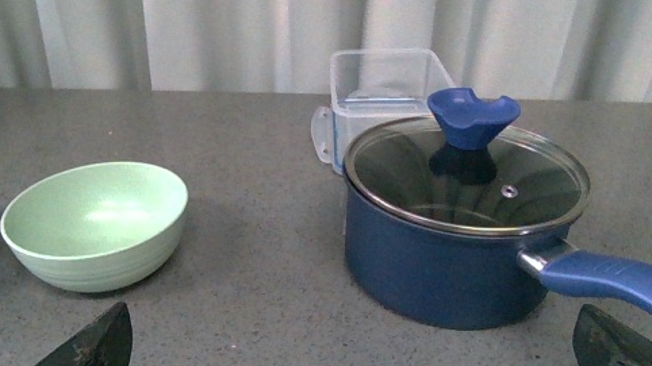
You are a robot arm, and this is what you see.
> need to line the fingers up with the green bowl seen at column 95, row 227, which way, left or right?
Left.
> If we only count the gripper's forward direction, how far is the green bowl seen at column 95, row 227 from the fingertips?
0.306 meters.
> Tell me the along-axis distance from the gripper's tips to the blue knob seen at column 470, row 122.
0.256 meters.
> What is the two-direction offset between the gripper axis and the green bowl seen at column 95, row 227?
Left 0.182 meters, down 0.182 meters.
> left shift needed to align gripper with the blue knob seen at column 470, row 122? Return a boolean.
False
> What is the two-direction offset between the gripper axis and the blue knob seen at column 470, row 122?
Right 0.104 meters, down 0.065 meters.
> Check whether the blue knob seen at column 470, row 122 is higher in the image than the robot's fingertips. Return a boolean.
True.
